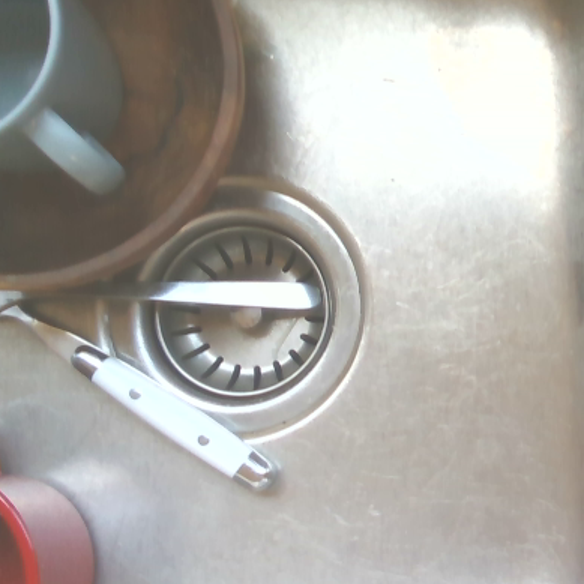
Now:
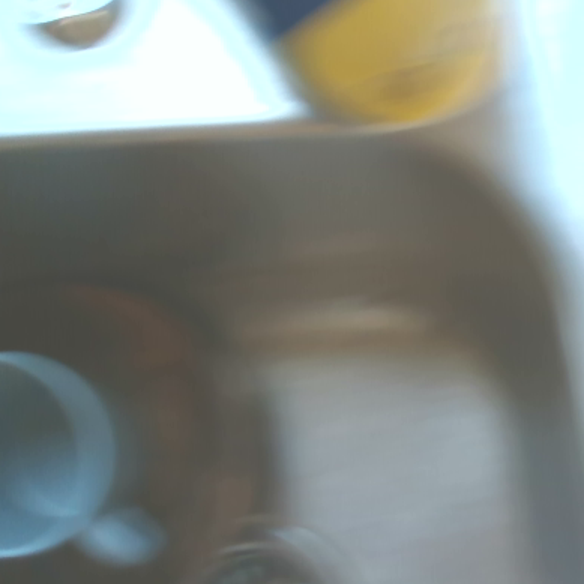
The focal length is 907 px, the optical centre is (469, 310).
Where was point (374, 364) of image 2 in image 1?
out of view
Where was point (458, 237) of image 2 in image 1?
out of view
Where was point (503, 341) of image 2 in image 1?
out of view
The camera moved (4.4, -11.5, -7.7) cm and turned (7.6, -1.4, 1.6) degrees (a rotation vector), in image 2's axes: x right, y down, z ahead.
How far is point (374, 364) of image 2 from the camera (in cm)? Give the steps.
Match in image 1: out of view, so can't triangulate
Estimated depth ≈ 50.5 cm
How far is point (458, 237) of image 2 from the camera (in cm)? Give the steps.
Match in image 1: out of view, so can't triangulate
Estimated depth ≈ 49.4 cm
